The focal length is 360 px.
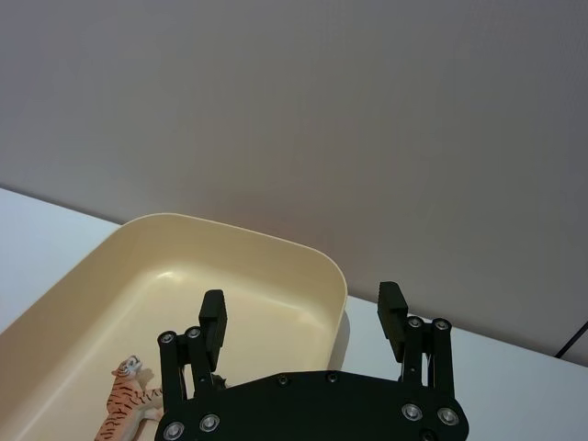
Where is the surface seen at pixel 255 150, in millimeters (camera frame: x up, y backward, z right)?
(63, -323, -33)

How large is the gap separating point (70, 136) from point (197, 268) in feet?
0.703

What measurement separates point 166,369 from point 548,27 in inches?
9.70

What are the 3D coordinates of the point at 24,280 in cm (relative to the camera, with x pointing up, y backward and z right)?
(-7.2, -42.9, -32.2)

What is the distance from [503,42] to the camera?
0.656ft

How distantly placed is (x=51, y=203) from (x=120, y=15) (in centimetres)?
36.5

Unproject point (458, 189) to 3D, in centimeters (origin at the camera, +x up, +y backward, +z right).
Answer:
(2.3, -27.0, 12.4)

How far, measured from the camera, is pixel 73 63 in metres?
0.340

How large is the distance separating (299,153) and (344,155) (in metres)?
0.040

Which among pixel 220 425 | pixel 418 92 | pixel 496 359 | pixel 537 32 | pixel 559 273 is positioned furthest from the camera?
pixel 496 359

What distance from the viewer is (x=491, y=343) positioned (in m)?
0.353

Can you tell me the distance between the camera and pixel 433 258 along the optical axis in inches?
12.79

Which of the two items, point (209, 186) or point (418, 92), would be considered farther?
point (209, 186)

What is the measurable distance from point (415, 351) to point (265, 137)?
222 millimetres

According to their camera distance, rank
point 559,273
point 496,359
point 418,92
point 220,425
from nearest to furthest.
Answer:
point 220,425, point 418,92, point 559,273, point 496,359

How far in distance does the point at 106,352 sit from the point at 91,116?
0.799 ft

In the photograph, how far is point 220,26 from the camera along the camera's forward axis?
0.850 ft

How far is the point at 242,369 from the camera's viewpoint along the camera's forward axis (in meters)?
0.339

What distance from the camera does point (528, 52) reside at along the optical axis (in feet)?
0.652

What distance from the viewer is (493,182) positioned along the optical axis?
0.256 metres

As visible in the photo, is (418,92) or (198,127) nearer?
(418,92)

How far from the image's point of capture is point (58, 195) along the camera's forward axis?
1.698 feet

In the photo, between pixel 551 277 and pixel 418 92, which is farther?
pixel 551 277
